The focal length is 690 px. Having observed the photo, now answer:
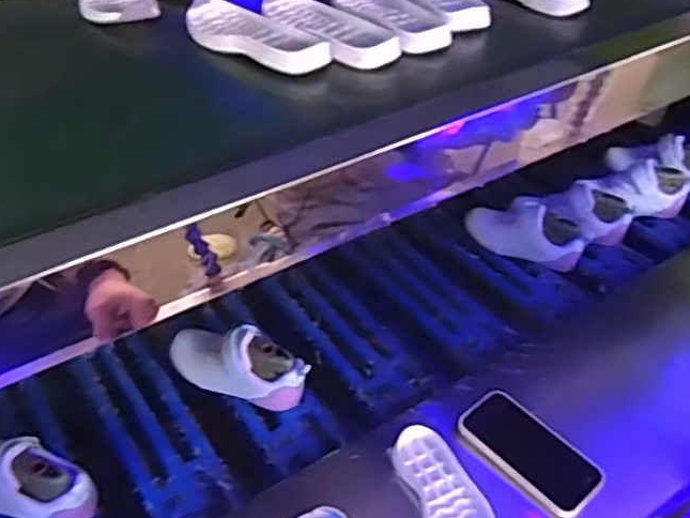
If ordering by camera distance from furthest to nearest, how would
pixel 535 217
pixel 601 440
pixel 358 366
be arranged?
1. pixel 535 217
2. pixel 358 366
3. pixel 601 440

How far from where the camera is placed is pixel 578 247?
3.496 feet

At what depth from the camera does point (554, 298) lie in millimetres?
995

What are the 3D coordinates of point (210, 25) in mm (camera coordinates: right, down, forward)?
(-152, -261, 785)

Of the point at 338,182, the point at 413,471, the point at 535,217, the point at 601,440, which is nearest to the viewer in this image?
the point at 413,471

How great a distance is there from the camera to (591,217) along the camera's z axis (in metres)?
1.095

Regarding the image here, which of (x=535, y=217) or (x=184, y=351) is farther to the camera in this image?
(x=535, y=217)

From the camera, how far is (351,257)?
1169 mm

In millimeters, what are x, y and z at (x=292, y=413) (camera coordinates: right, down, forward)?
(-66, 195, 855)

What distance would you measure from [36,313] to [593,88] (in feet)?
3.327

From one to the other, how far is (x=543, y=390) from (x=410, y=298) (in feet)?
0.877

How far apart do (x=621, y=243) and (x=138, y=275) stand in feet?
2.545

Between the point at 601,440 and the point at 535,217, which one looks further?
the point at 535,217

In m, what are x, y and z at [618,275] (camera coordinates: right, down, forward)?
(0.428, 0.028, 1.083)

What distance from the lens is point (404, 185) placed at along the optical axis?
118.8cm

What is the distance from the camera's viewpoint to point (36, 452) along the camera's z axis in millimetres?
710

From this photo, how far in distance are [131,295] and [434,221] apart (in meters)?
0.602

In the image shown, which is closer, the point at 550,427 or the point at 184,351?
the point at 550,427

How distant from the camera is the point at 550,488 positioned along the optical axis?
28.66 inches

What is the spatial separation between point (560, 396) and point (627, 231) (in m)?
0.400

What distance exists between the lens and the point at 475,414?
80.1cm

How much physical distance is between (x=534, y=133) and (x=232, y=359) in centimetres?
81.7

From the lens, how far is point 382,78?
2.379ft
